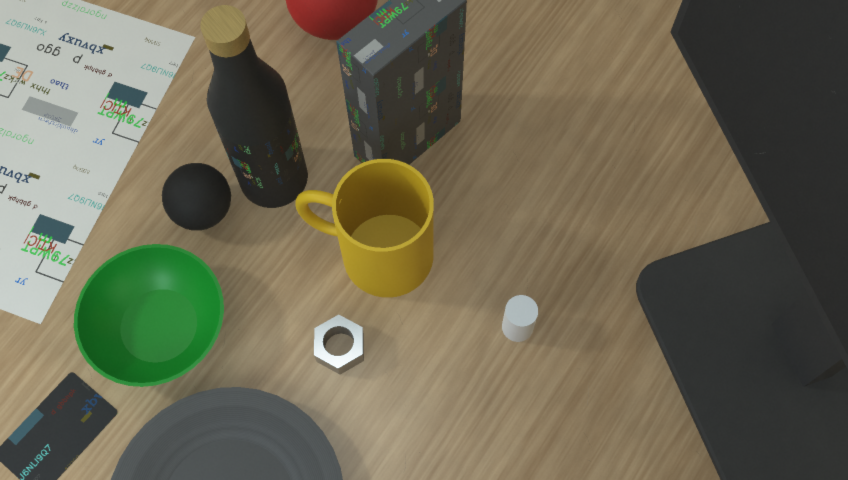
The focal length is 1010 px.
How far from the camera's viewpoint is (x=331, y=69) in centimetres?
92.7

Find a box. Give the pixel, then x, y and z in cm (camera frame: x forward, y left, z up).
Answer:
(403, 77), at (75.3, 1.5, 12.1)

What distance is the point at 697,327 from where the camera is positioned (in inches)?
32.30

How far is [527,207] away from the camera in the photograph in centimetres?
87.3

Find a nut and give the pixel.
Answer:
(334,329)

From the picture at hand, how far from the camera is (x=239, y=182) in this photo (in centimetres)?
85.5

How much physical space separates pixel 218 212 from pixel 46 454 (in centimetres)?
23.2

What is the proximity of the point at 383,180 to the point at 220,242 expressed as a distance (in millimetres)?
160

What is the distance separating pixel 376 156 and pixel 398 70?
118 millimetres

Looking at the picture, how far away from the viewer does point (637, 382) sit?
2.670 ft

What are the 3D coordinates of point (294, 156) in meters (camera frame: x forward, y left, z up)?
(0.822, 0.105, 0.068)

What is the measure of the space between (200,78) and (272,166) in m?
0.170

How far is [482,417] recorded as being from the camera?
2.638ft

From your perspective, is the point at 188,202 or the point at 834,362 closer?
the point at 834,362

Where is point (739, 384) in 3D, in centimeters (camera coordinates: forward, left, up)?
(80.2, -24.9, -11.4)

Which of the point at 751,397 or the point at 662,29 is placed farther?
the point at 662,29

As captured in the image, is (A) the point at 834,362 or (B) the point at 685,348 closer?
(A) the point at 834,362

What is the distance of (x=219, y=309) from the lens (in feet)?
2.643

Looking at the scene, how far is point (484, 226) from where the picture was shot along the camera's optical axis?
0.867 metres
